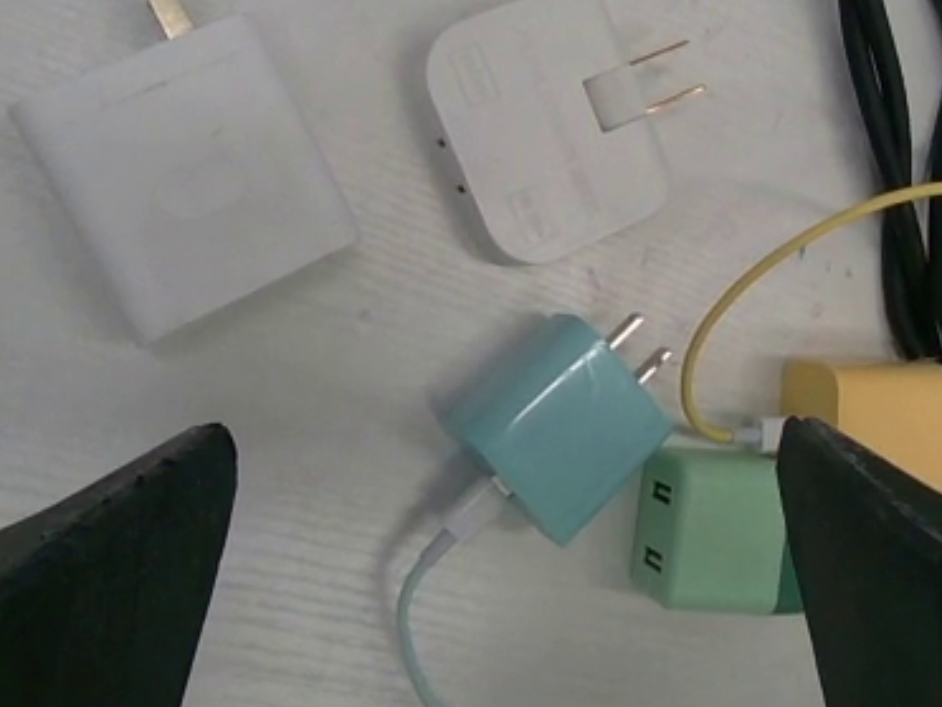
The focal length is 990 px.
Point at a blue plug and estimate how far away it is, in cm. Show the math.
Location: (560, 421)
Endpoints: (501, 483), (626, 365)
Size in pixels = √((626 - 501)² + (483 - 365)²) = 172 px
Real size ≈ 4.2 cm
Depth = focal length · real size / size in pixels = 990 · 4.2 / 172 = 24.2 cm
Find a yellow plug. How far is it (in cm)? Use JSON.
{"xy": [892, 409], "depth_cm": 27.7}
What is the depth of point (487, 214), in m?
0.246
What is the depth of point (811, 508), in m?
0.130
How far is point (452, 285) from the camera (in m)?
0.257
